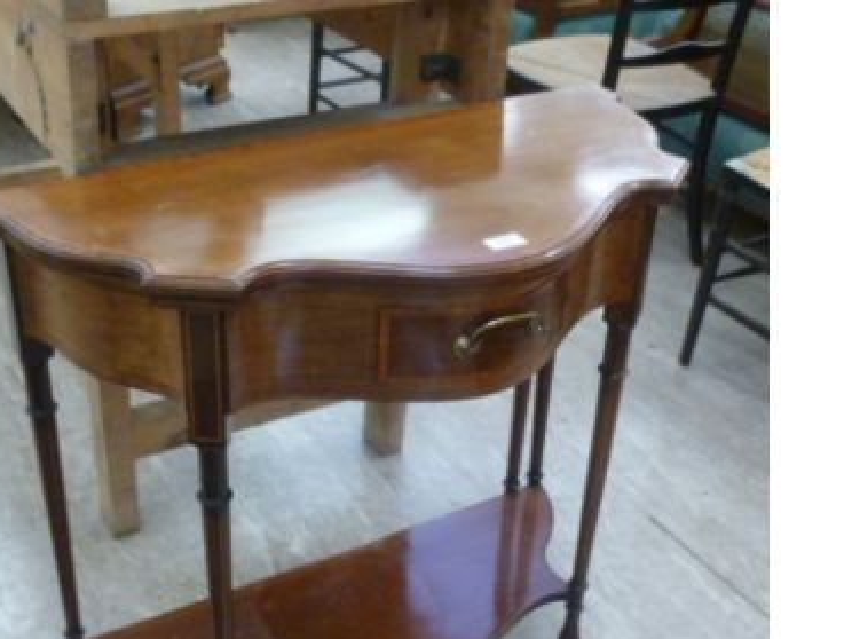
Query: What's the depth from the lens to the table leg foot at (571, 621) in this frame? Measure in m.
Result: 2.64 m
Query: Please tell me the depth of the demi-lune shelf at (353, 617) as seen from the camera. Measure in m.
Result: 2.59 m
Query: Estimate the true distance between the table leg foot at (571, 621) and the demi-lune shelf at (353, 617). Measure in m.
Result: 0.36 m
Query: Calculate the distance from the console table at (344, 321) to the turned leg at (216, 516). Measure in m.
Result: 0.33 m
